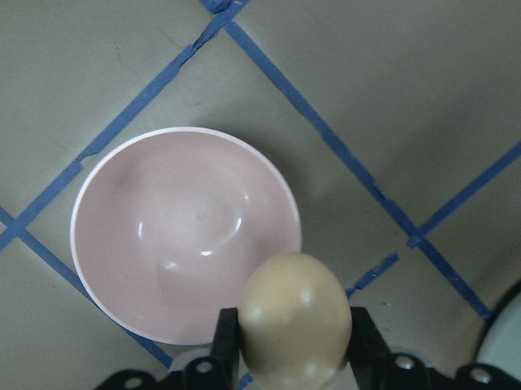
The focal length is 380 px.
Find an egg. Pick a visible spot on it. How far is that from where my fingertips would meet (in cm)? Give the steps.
Where the fingertips would meet: at (291, 331), depth: about 16.0 cm
Egg: at (294, 310), depth: about 13.0 cm
Ahead = object depth - fingertip depth = 13.0 - 16.0 = -3.0 cm
Right of the fingertips: about -0.2 cm
Down from the fingertips: about -1.8 cm
Total distance = sqrt(ahead^2 + right^2 + down^2) = sqrt((-3.0)^2 + (-0.2)^2 + (-1.8)^2) = 3.5 cm
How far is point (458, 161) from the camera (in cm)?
30.5
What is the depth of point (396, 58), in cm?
28.8
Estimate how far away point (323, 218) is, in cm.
31.4
